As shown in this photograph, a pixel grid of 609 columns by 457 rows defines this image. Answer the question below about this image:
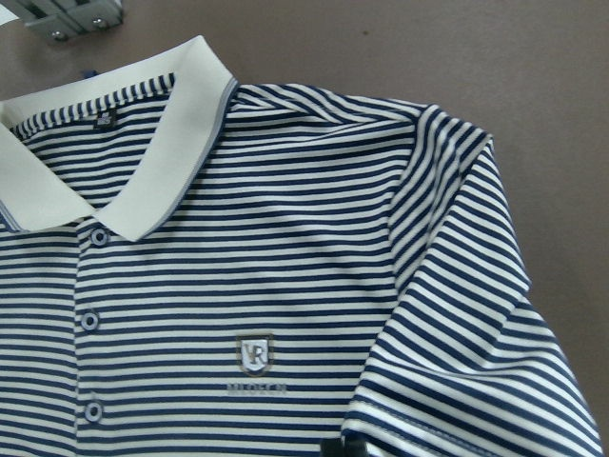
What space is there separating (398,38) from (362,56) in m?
0.023

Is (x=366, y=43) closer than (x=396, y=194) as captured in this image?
No

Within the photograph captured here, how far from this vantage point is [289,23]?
10.74 inches

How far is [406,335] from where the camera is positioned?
0.597 ft

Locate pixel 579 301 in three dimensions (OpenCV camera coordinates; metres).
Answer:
(0.127, 0.034, 0.204)

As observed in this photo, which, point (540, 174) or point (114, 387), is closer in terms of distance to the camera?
point (540, 174)

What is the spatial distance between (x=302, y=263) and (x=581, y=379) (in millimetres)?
141

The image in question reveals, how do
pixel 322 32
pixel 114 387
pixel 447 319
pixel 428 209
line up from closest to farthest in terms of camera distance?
pixel 447 319 < pixel 428 209 < pixel 114 387 < pixel 322 32

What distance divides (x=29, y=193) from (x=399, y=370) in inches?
9.66

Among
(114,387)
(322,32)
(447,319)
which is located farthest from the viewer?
(322,32)

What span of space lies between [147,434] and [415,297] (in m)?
0.163

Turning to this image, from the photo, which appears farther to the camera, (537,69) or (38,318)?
(38,318)

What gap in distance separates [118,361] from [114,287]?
0.042m

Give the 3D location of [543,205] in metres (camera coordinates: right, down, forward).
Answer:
(0.117, -0.011, 0.216)

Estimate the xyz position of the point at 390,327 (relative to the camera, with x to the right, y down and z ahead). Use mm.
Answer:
(35, 42, 184)

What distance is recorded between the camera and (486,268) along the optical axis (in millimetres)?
189

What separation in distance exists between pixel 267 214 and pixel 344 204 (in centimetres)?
4.3

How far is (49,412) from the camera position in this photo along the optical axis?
0.834ft

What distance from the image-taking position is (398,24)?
255mm

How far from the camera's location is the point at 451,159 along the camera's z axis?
217 mm

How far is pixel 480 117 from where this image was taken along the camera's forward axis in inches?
9.17

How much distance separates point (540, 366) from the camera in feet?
0.555

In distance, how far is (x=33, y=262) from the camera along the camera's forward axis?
0.914 feet
